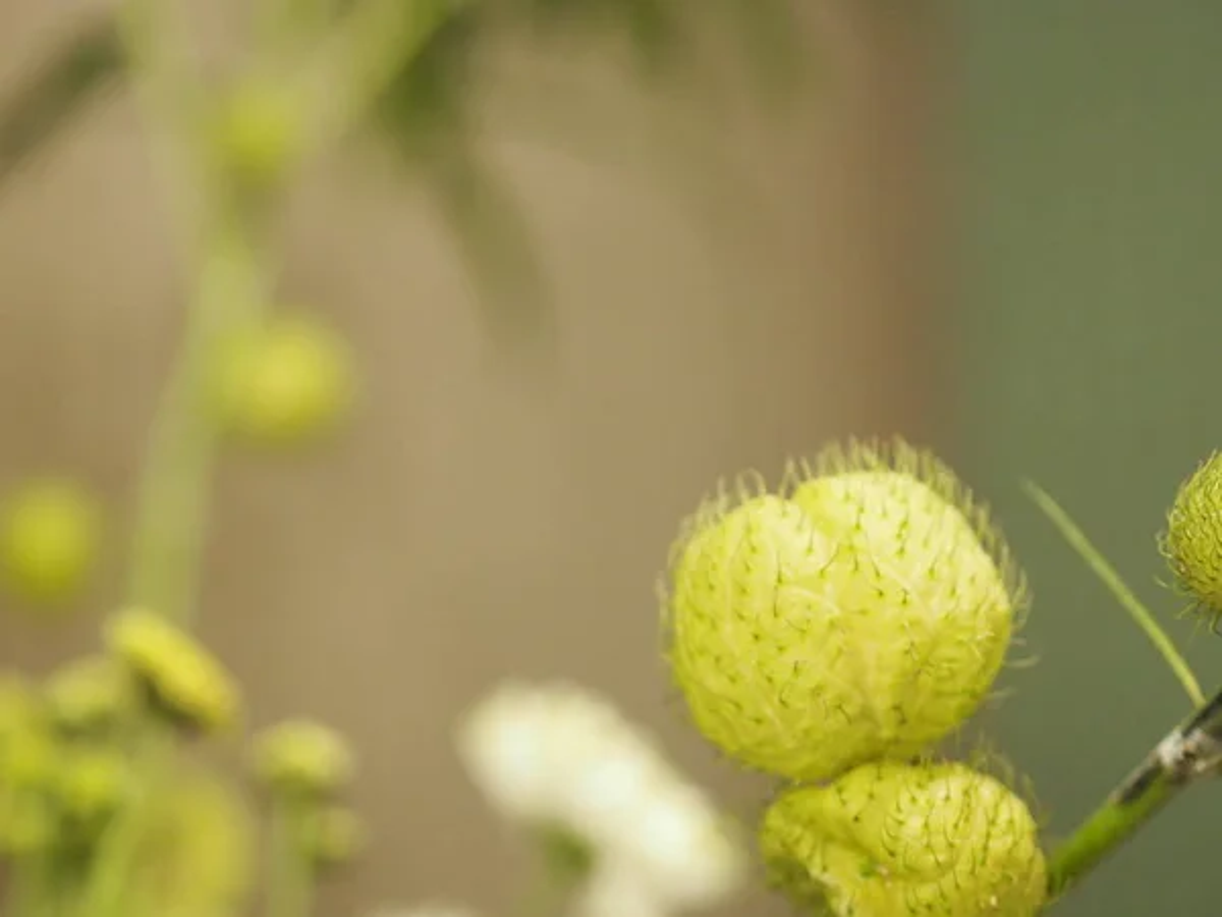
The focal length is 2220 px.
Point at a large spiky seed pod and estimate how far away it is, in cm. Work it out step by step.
Location: (838, 612)
Edges: (683, 689), (996, 534)
Apparent span = sqrt((996 - 683)^2 + (689 - 534)^2) = 349 px
Physical span: about 5.8 cm
Depth = focal length * physical span / apparent span = 2220 * 5.8 / 349 = 36.9 cm
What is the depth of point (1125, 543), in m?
0.396
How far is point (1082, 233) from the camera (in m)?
0.468
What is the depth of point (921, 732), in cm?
36.8
